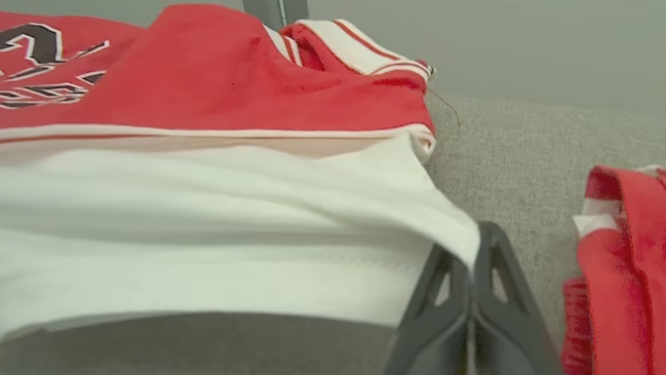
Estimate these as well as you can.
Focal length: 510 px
Measured from the camera, point <355, 341> is 156 mm away.
Out of point <357, 9> and point <500, 159>, closest to the camera is point <500, 159>.
Of point <600, 90> and point <556, 289>, the more distant from the viewpoint is point <600, 90>.
Depth-wise, of point <385, 35> and point <303, 341>, the nearer is point <303, 341>.
A string stretched from point <385, 35> to point <355, 341> would measure 500 mm.
